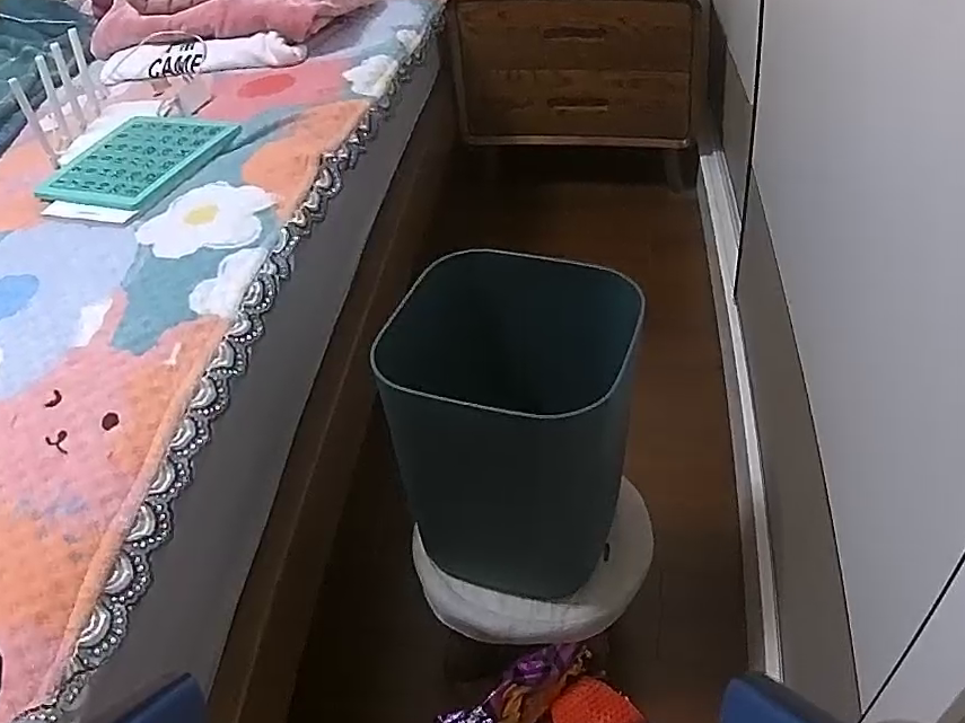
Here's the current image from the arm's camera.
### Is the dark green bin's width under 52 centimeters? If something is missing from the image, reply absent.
Yep.

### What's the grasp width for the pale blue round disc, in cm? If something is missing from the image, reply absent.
absent

